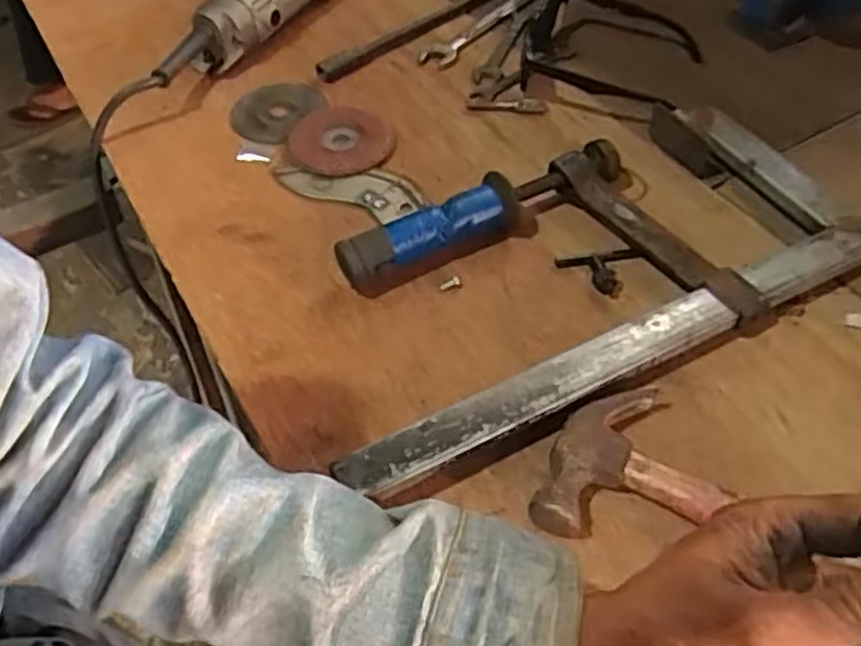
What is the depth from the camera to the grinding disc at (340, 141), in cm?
63.8
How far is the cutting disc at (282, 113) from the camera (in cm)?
67.8
